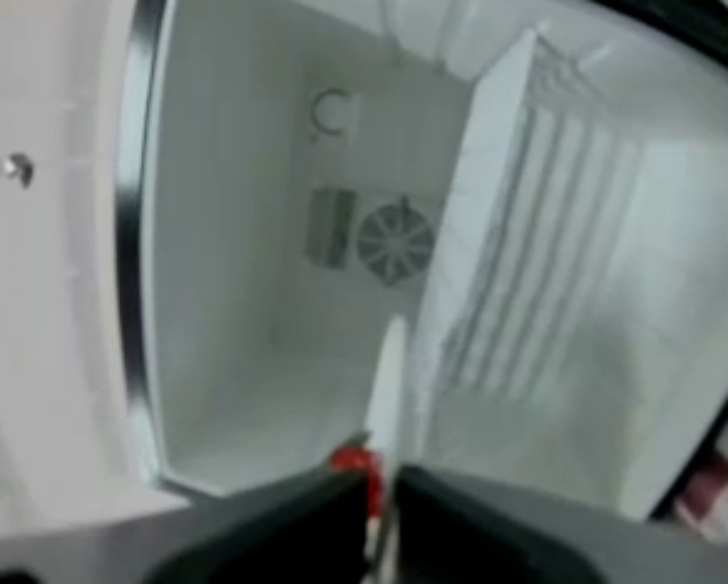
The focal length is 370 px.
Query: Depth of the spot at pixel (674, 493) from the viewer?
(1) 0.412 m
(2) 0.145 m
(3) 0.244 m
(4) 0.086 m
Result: 3
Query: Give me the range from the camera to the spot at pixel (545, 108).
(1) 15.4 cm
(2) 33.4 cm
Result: 2
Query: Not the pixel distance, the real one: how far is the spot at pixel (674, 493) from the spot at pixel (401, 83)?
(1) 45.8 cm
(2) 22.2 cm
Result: 1
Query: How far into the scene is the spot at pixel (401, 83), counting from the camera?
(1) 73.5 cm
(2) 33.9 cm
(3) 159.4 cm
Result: 2
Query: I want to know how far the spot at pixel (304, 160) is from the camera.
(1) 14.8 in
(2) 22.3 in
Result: 1
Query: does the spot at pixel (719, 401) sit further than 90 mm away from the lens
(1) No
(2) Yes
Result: 2
